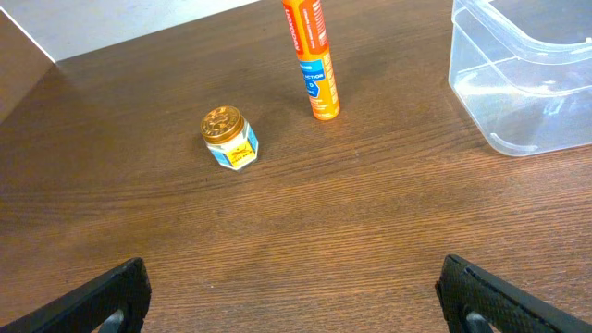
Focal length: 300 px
Tell me the width of the small gold-lidded jar at column 227, row 130 in the real world. No need to be exact. Say it as you would aloud.
Four centimetres.

Give the 3D distance separating the container at column 301, row 23 and the small gold-lidded jar at column 227, row 130. No need to be exact. Say it as you would aloud.
Eleven centimetres.

What's the camera's distance to the container at column 301, row 23? No need to be exact. Say it as you would aloud.
Twenty-three centimetres.

